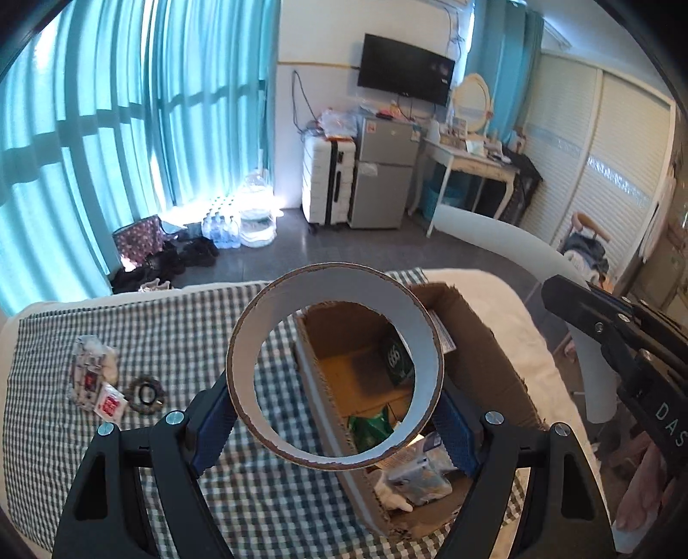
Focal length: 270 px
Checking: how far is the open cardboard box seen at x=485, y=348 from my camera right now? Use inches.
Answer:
12.2 in.
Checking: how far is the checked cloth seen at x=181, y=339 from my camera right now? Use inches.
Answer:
15.8 in.
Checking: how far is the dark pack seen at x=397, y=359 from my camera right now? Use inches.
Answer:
14.2 in.
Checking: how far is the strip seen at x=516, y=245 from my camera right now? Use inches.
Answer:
3.6 in.
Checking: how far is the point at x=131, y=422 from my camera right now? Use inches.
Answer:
11.3 in.
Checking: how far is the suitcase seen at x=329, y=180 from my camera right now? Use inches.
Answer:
58.6 in.
